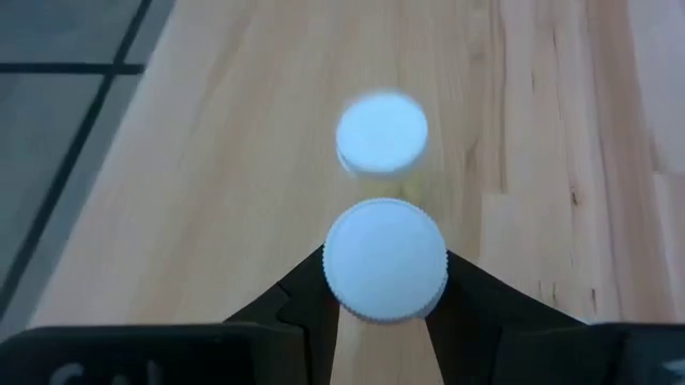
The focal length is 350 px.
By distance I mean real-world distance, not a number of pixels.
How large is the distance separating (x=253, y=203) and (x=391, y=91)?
0.290 feet

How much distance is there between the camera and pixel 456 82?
34.3 cm

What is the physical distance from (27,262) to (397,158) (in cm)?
172.5

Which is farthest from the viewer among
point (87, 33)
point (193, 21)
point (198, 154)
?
point (87, 33)

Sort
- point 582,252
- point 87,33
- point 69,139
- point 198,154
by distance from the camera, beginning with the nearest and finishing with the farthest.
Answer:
point 198,154 → point 582,252 → point 69,139 → point 87,33

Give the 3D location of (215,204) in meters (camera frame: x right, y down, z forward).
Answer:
(-0.064, 0.004, 0.169)

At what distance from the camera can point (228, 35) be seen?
0.211 metres

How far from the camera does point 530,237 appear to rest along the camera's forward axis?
0.277 metres

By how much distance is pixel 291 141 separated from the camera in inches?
6.88

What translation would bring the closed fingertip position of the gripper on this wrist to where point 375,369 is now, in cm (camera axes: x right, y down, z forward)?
(1.2, 11.3, 15.4)

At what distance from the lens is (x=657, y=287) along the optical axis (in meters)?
0.248

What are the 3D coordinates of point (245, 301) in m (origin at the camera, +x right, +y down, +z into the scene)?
(-0.043, 0.045, 0.149)

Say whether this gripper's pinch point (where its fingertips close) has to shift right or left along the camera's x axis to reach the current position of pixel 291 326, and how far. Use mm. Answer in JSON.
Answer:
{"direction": "left", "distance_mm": 19}

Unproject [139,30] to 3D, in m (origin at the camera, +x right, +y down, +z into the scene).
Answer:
(-0.983, -0.791, 1.635)

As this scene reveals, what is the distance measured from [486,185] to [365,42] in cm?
17.3

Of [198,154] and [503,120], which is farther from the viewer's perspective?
[503,120]

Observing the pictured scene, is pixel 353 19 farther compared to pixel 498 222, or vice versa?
pixel 498 222

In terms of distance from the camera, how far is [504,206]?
29.0cm

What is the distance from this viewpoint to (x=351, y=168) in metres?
0.098

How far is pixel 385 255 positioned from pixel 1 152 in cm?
213.0

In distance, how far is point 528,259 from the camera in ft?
0.889

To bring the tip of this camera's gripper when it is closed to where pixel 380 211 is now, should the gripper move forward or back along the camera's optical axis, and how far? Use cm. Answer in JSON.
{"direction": "back", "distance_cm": 3.3}

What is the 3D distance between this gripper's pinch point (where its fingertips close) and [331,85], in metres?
0.109

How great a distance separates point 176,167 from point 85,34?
210.0 centimetres

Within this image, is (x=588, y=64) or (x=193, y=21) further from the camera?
(x=588, y=64)

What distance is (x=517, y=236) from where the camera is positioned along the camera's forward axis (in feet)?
0.915

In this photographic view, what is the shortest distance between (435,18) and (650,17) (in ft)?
0.660
